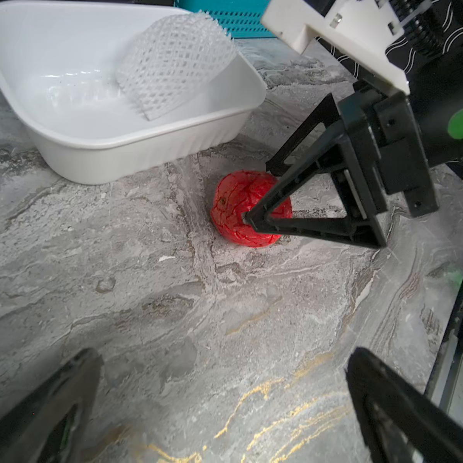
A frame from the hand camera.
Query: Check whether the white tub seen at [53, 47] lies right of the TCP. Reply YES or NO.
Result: NO
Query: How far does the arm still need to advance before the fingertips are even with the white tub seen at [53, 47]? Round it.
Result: 23 centimeters
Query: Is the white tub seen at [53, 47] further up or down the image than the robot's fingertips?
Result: up
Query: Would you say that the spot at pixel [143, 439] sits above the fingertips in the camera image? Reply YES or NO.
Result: NO
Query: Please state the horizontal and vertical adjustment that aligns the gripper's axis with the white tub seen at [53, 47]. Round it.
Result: left 17 centimeters and up 11 centimeters
